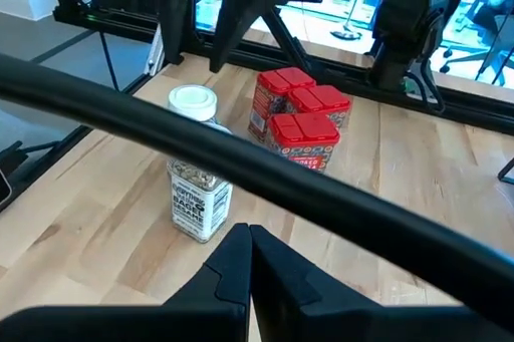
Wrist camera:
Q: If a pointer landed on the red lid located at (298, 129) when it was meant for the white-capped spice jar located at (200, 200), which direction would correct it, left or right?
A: Left
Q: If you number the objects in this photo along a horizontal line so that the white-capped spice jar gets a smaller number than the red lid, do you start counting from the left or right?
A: Left
